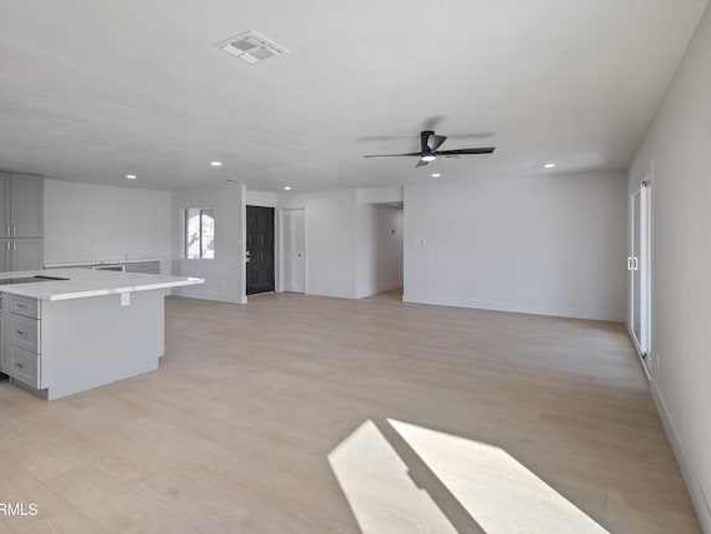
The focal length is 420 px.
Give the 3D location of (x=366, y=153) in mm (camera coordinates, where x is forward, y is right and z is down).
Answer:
(5226, 138, -1423)

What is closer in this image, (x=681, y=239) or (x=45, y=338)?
(x=681, y=239)

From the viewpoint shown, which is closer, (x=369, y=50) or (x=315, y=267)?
(x=369, y=50)

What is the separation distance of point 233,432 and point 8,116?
3423mm

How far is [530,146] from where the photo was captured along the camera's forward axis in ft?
16.3

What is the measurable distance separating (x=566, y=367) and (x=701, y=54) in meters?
3.05

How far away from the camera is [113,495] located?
2105 mm

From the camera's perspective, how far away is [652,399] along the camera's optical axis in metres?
3.44

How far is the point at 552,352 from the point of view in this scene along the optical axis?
16.1 ft

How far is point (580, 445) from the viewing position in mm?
2691

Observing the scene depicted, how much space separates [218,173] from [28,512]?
219 inches

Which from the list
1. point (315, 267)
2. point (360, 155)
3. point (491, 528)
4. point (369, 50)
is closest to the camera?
point (491, 528)

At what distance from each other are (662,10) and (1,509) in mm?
4052

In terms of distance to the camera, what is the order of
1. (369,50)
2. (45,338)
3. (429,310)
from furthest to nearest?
(429,310) > (45,338) > (369,50)

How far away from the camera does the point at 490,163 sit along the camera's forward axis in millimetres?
6012

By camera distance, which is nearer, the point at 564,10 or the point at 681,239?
the point at 564,10

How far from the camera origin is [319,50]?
2.46m

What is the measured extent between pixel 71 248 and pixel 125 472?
6.86m

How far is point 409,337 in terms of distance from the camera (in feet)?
18.4

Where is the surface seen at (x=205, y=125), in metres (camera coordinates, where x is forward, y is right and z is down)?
(3.98, -1.44, -1.36)

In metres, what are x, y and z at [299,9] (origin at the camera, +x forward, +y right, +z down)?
(2.02, -0.27, -1.25)

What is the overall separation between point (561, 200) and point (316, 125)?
16.0ft

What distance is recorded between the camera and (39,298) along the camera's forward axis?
3.22 metres
